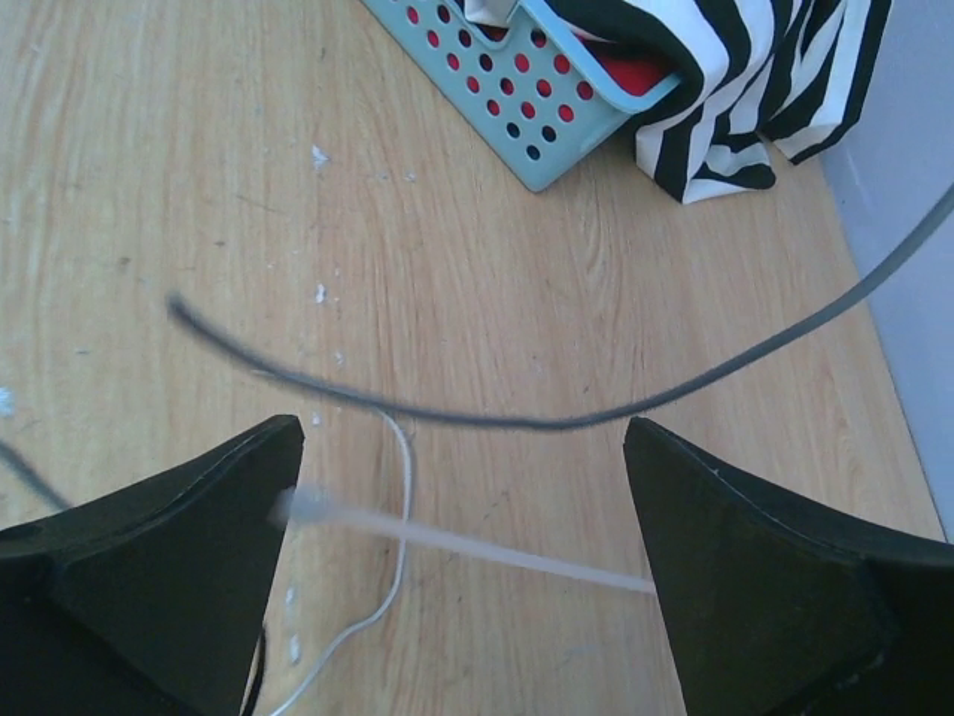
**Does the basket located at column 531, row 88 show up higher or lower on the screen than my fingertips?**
Higher

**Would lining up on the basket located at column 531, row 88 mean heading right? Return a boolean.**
True

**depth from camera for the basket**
26.4 centimetres

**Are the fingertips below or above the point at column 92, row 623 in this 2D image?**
Above

